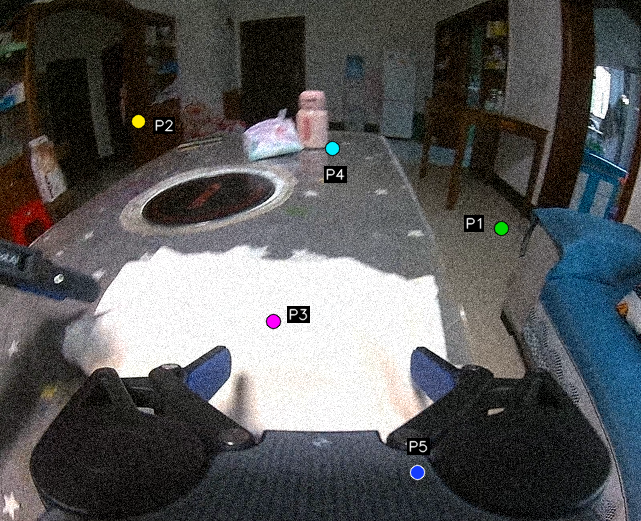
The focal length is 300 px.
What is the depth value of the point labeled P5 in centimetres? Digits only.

4

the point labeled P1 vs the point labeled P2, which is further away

point labeled P2

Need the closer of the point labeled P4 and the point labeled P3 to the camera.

point labeled P3

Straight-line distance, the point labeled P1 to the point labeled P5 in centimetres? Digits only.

227

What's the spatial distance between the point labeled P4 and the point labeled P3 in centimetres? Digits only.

63

